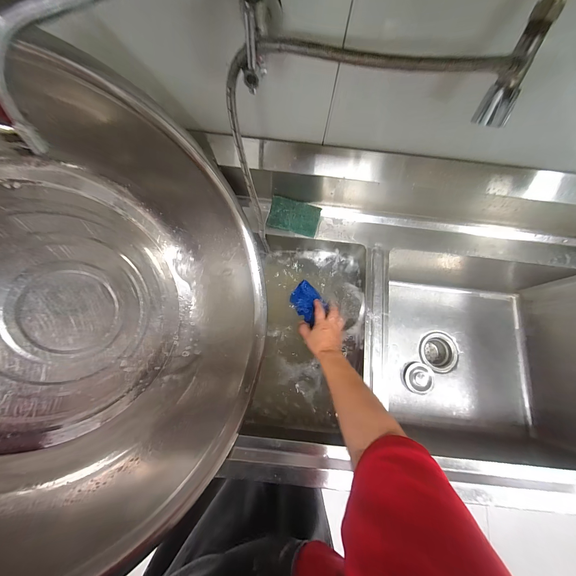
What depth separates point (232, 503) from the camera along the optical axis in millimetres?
486

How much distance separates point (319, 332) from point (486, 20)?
0.51 m

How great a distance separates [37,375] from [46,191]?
0.909ft

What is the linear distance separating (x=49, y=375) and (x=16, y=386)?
3.6 centimetres

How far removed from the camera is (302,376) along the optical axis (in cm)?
56.6

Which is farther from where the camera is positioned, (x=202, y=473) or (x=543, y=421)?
(x=543, y=421)

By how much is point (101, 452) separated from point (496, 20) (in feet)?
2.64

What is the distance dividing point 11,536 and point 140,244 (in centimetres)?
43.3

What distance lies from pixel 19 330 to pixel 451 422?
95.4cm

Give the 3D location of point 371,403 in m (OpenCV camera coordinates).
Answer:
(0.124, 0.173, 0.372)

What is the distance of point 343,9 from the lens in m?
0.28

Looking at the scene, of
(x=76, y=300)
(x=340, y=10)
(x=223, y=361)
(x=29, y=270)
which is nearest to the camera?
(x=340, y=10)

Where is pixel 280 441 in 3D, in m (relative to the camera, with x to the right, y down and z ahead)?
(-0.014, 0.290, 0.468)

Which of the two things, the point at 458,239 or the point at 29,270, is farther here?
the point at 458,239

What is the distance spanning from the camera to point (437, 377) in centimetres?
70.2

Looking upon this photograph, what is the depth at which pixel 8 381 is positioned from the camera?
1.104 feet

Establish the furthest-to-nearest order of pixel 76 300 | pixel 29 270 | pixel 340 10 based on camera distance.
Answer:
1. pixel 76 300
2. pixel 29 270
3. pixel 340 10

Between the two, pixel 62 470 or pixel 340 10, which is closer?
pixel 340 10

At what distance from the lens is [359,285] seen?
0.60 m

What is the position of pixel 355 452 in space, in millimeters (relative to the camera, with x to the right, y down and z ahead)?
(95, 232, 350)

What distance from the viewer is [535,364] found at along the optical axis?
70.0 centimetres

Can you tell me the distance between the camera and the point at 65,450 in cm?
38.1

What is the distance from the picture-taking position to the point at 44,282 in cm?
37.7
